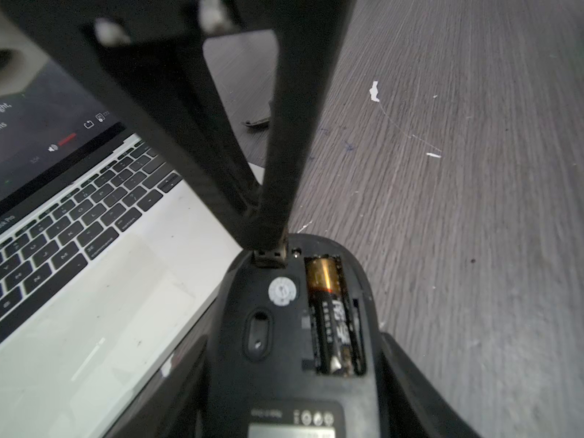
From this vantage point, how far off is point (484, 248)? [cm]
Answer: 11.7
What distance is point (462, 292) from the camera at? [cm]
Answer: 10.8
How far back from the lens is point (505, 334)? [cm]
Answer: 9.7
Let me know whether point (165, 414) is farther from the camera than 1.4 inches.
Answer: Yes
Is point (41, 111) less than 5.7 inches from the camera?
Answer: No
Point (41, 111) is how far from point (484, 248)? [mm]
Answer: 339
